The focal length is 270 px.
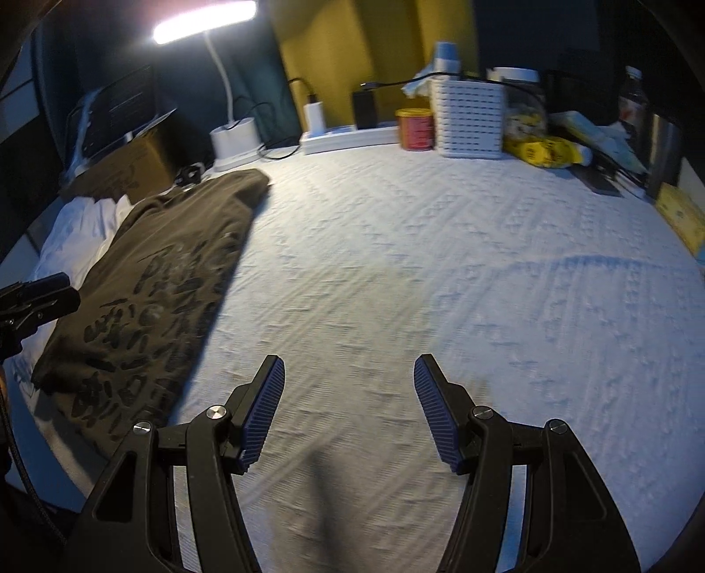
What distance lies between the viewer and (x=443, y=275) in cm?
18.3

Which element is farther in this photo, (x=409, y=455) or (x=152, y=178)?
(x=152, y=178)

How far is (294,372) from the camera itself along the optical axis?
0.149m

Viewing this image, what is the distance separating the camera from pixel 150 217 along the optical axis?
284mm

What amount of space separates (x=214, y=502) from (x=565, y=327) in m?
0.198

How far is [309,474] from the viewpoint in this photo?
0.108 meters

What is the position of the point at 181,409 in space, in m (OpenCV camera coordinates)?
(-0.107, 0.078, 0.135)

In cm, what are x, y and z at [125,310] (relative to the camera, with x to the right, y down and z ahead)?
(-19.9, 2.1, 17.9)

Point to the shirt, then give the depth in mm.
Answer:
(154, 273), 209 mm

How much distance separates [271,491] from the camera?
103 millimetres

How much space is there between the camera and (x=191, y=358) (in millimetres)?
156

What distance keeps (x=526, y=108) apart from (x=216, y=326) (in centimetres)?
44.3

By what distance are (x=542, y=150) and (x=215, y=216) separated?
41.3cm

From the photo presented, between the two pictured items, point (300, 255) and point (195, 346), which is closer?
point (195, 346)

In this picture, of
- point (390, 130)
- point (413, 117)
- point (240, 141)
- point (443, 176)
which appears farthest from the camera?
point (240, 141)

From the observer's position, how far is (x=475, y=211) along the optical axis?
23.2cm

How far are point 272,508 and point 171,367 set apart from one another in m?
0.110

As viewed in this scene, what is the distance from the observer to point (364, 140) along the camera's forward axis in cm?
39.5
